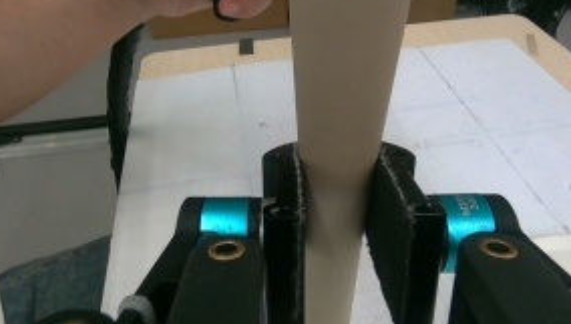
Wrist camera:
viewer distance to the surface at column 145, row 228: 37.8 cm.
lens-to-surface at column 196, row 105 distance: 51.6 cm.
more distant: the surface at column 202, row 210 or the surface at column 342, row 302: The surface at column 342, row 302.
